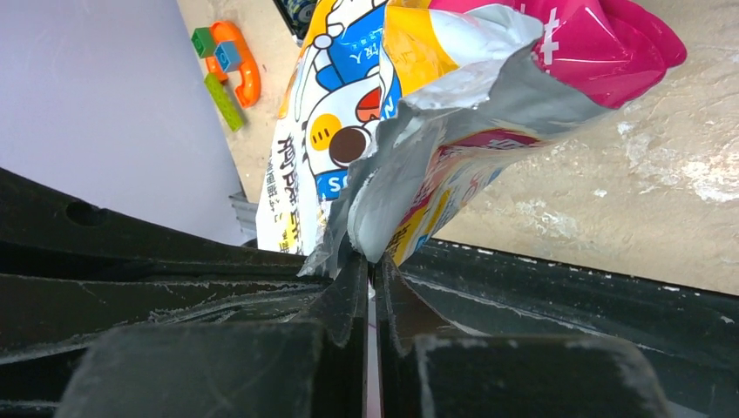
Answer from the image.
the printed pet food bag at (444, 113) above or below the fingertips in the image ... above
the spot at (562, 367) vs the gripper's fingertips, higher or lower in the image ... lower
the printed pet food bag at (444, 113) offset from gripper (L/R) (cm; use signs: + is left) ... -1.8
